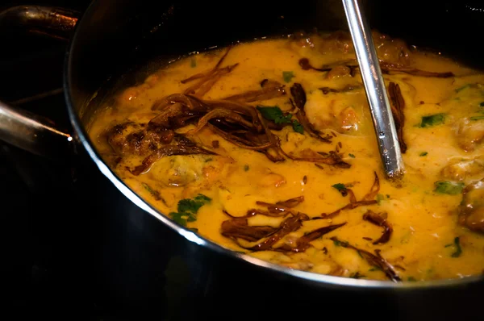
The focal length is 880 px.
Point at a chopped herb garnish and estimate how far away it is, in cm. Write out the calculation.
Location: (189, 209)
Endpoints: (173, 220), (206, 196)
Apparent size = sqrt((206 - 173)^2 + (220 - 196)^2) = 41 px
Actual size: about 2.0 cm
Distance from the camera = focal length * actual size / apparent size = 880 * 2.0 / 41 = 42.9 cm
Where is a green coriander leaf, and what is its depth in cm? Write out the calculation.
Location: (274, 114)
Endpoints: (256, 107), (289, 120)
Apparent size = sqrt((289 - 256)^2 + (120 - 107)^2) = 35 px
Actual size: about 1.9 cm
Distance from the camera = focal length * actual size / apparent size = 880 * 1.9 / 35 = 47.8 cm
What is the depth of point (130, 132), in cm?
45.1
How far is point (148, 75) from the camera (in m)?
0.527
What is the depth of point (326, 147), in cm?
46.5
